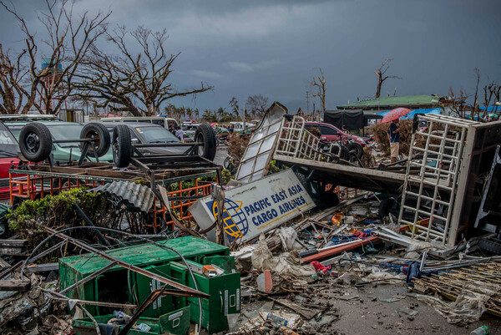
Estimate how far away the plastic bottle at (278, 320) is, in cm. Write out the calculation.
Opposite edges: (266, 315), (287, 323)
Physical size ≈ 24.8 cm
Apparent size = √((287 - 266)² + (323 - 315)²) = 22 px
Focal length ≈ 420 px
Depth = focal length × physical size / apparent size = 420 × 24.8 / 22 = 473.5 cm
